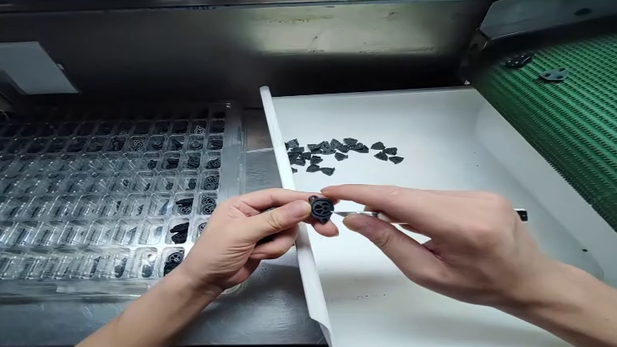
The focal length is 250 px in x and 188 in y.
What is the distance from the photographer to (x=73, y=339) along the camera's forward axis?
0.690 ft

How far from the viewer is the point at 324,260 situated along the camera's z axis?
324mm

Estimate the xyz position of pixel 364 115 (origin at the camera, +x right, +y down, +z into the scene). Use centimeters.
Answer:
(9.6, -13.7, 52.4)

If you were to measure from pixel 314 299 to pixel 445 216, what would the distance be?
12.8cm

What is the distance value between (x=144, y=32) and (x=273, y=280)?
1.305 meters

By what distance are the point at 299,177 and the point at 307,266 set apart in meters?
0.226

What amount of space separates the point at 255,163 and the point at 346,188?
0.301 metres

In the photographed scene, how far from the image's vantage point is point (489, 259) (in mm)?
155

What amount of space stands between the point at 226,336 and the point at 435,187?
40.4 cm

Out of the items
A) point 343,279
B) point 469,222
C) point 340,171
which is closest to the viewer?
point 469,222

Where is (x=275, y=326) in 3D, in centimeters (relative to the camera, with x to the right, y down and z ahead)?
(-3.6, 23.6, 26.2)

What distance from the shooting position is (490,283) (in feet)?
0.528

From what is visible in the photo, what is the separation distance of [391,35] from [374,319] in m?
0.511

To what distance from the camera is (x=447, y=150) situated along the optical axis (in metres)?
0.496

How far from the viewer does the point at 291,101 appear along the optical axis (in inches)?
20.41

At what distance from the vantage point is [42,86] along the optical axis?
38.5 cm

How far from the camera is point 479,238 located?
151 mm

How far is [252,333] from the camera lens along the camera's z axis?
0.827 ft

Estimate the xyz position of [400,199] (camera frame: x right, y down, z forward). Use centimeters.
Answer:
(5.3, 2.2, 16.4)

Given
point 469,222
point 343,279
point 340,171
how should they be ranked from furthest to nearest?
point 340,171, point 343,279, point 469,222

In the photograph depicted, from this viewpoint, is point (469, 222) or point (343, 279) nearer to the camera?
point (469, 222)

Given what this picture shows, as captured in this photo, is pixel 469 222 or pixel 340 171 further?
pixel 340 171
